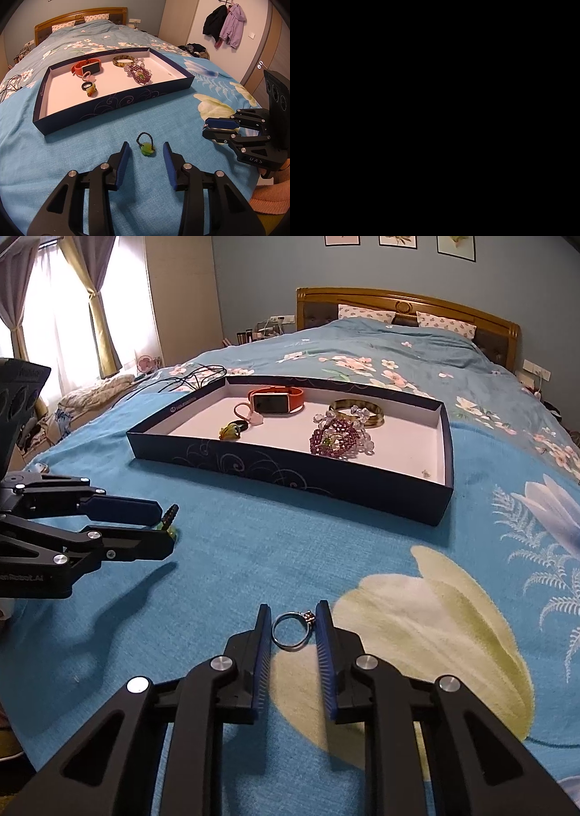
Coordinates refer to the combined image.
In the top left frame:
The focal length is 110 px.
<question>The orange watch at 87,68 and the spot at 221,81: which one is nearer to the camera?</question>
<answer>orange watch at 87,68</answer>
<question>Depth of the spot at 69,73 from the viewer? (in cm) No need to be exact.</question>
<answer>21</answer>
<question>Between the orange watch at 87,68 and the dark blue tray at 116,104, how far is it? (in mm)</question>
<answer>122</answer>
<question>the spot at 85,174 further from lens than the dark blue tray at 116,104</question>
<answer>no</answer>
